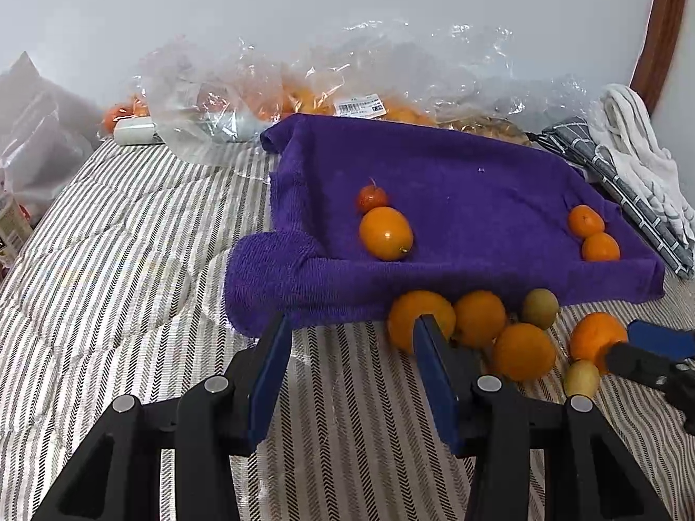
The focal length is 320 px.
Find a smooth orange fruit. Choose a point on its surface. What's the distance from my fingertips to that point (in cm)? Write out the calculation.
Where the fingertips would meet: pixel (353, 323), depth ~ 13.1 cm
Smooth orange fruit: pixel (385, 231), depth ~ 19.4 cm
Forward = object depth - fingertip depth = 19.4 - 13.1 = 6.3 cm
Right of the fingertips ~ 1.9 cm
Down from the fingertips ~ -3.9 cm
Distance = sqrt(forward**2 + right**2 + down**2) = sqrt(6.3**2 + 1.9**2 + (-3.9)**2) = 7.6 cm
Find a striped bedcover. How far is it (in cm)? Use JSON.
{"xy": [110, 305], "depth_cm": 15.0}
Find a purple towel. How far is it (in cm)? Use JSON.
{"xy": [484, 205], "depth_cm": 28.1}
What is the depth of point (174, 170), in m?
0.264
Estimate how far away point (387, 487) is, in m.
0.108
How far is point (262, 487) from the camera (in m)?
0.101
